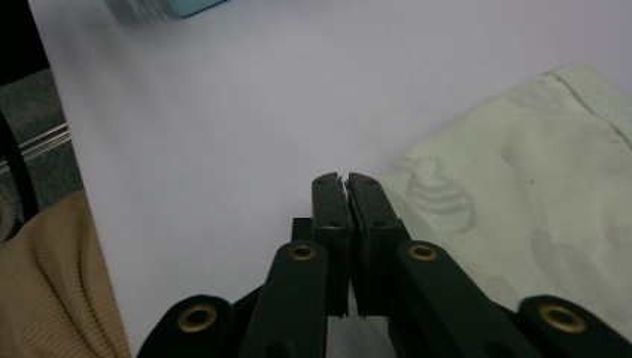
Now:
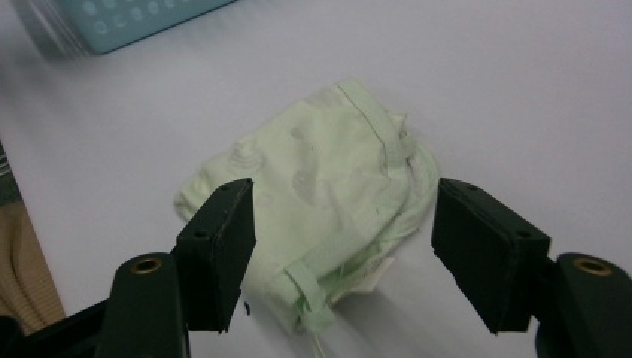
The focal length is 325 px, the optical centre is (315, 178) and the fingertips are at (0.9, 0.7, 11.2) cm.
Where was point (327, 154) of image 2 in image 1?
[557, 194]
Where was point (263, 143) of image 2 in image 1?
[455, 168]
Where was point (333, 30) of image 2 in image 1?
out of view
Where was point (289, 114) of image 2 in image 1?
[490, 119]
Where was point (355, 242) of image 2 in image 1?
out of view
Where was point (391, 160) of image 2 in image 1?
out of view
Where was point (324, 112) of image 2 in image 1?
[546, 121]
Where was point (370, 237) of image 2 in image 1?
out of view
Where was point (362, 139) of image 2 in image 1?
[617, 172]
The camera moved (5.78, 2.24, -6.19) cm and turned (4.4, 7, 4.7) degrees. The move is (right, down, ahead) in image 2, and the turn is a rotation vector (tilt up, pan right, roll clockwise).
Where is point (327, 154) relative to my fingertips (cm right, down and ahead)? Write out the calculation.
Same point in image 1: (557, 194)
Lens distortion: small
With the camera's turn undone = (557, 194) rotated by (-4.4, -7, -4.7) degrees = (502, 200)
Disparity in x = 502 − 327 = 175 px
Pixels from centre = 502 − 315 = 187 px
Depth = (focal length × move right − pixels from centre × move ahead) ÷ disparity = (325 × 5.78 − 187 × (-6.19)) ÷ 175 = (1878.5 − (-1157.53)) ÷ 175 = 3036.03 ÷ 175 = 17.3 cm
Right of the camera = (x − centre x) × depth ÷ focal length = (327 − 315) × 17.3 ÷ 325 = 0.6 cm
Down from the camera = (y − centre y) × depth ÷ focal length = (154 − 178) × 17.3 ÷ 325 = -1.3 cm
From the fingertips = (right, down, depth) − fingertips = (0.6, -1.3, 17.3) − (0.9, 0.7, 11.2) = (-0.3, -2.0, 6.1) cm
Between the fingers? no
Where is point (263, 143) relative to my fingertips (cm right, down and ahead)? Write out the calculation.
Same point in image 1: (455, 168)
Lens distortion: small
With the camera's turn undone = (455, 168) rotated by (-4.4, -7, -4.7) degrees = (410, 184)
Disparity in x = 410 − 263 = 147 px
Pixels from centre = 410 − 315 = 95 px
Depth = (focal length × move right − pixels from centre × move ahead) ÷ disparity = (325 × 5.78 − 95 × (-6.19)) ÷ 147 = (1878.5 − (-588.05)) ÷ 147 = 2466.55 ÷ 147 = 16.8 cm
Right of the camera = (x − centre x) × depth ÷ focal length = (263 − 315) × 16.8 ÷ 325 = -2.7 cm
Down from the camera = (y − centre y) × depth ÷ focal length = (143 − 178) × 16.8 ÷ 325 = -1.8 cm
From the fingertips = (right, down, depth) − fingertips = (-2.7, -1.8, 16.8) − (0.9, 0.7, 11.2) = (-3.6, -2.5, 5.6) cm
Between the fingers? no
